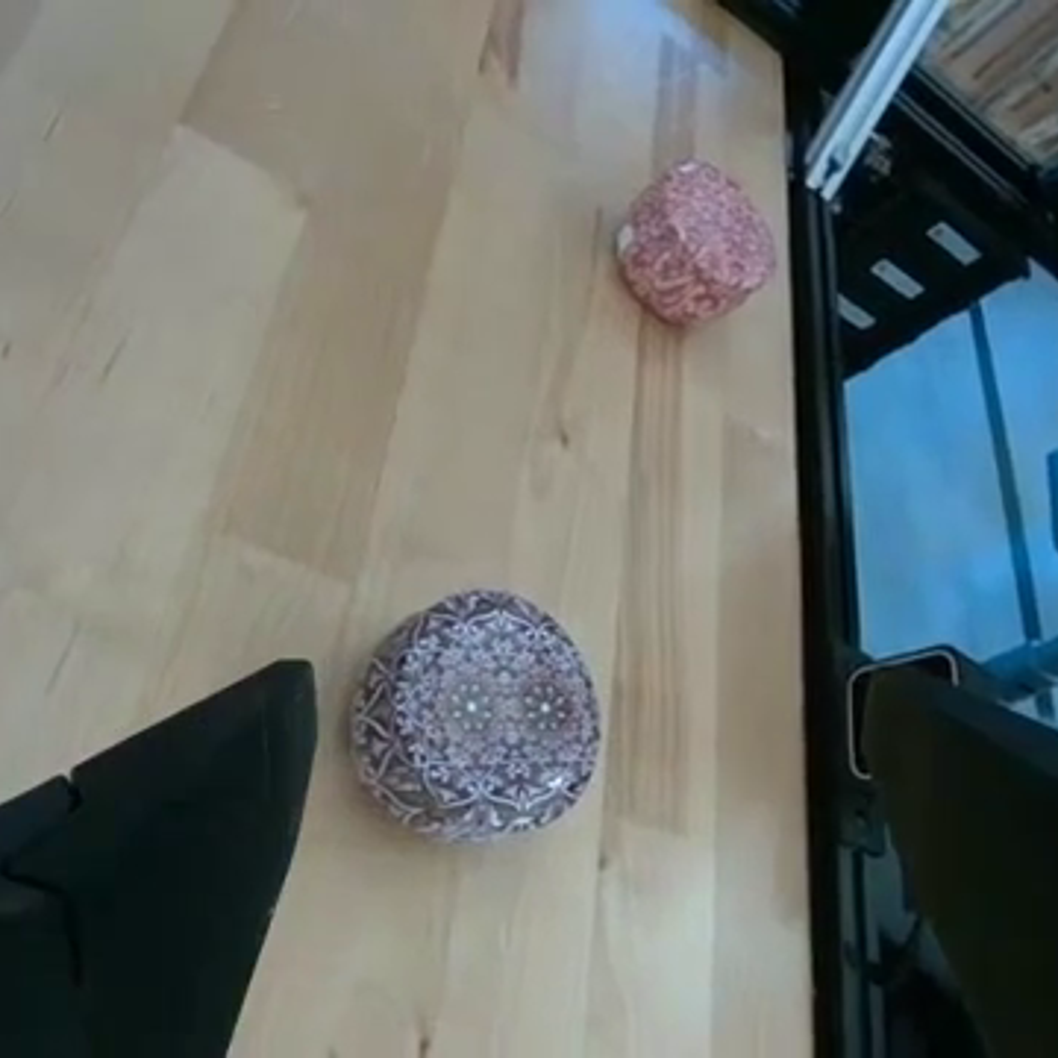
After turning the printed photo 180 degrees, which side of the purple patterned puck @ (474, 709) is the pink puck @ (697, 251) on, left or right?
Answer: Left.
Starting at the purple patterned puck @ (474, 709) and applying the offset to the pink puck @ (697, 251) twice, on which side of the pink puck @ (697, 251) do you land, right or left?
Answer: Right.
